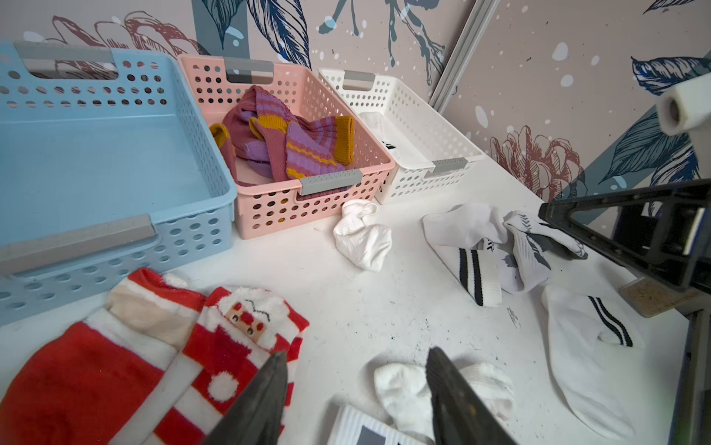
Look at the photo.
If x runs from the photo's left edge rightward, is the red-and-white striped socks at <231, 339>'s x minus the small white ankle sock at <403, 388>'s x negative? yes
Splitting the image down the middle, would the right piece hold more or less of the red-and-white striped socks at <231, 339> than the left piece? less
